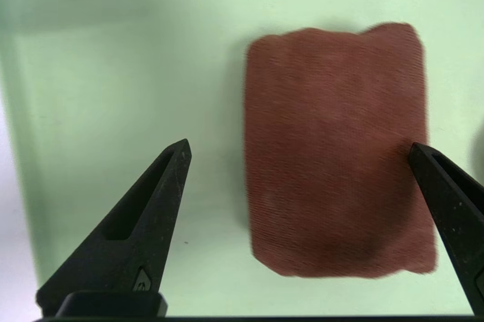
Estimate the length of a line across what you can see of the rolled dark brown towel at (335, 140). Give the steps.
True size ≈ 11.3 cm
Edge pixels: (329, 31), (344, 276)
Apparent size = √((344 - 329)² + (276 - 31)²) = 245 px
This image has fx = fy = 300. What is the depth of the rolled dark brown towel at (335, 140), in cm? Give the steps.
Distance from the camera = focal length × true size / apparent size = 300 × 11.3 / 245 = 13.8 cm
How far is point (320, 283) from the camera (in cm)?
18.8
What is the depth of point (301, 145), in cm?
13.0
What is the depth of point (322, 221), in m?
0.133
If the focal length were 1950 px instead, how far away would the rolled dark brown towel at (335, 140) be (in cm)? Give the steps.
Distance from the camera = focal length × true size / apparent size = 1950 × 11.3 / 245 = 89.9 cm
